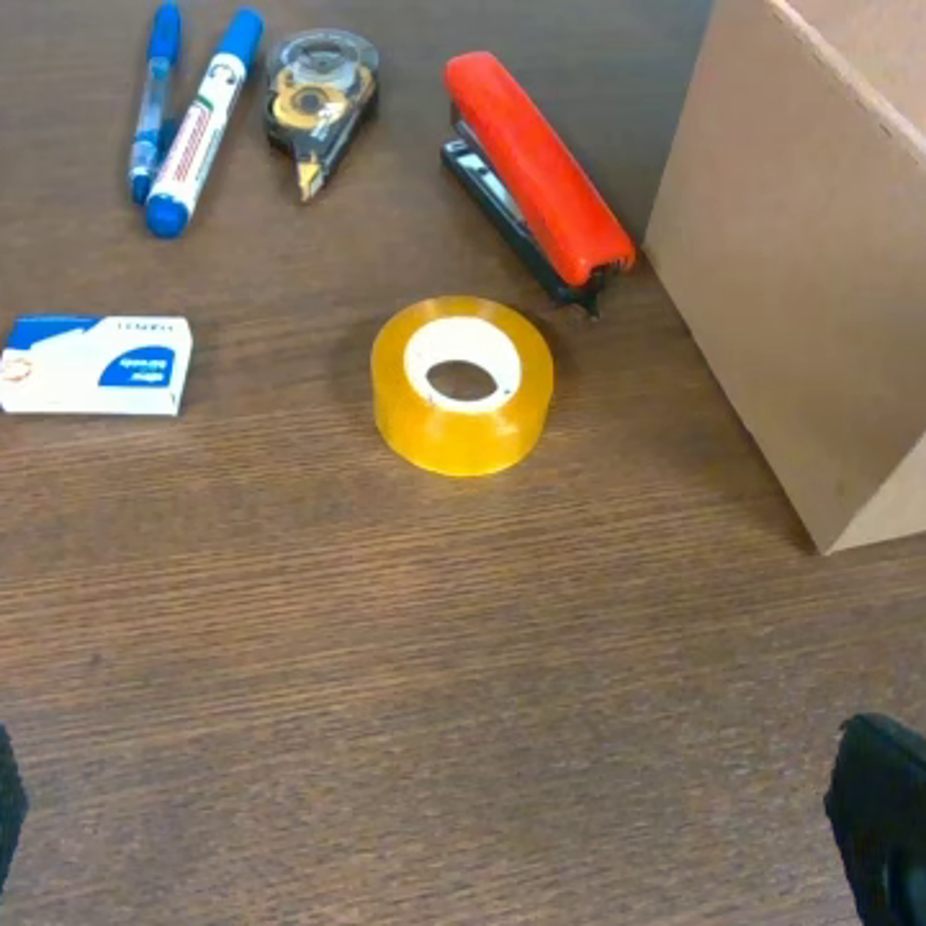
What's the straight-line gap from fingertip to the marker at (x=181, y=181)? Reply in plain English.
Distance from the claw tips to the marker at (x=181, y=181) is estimated at 0.254 meters.

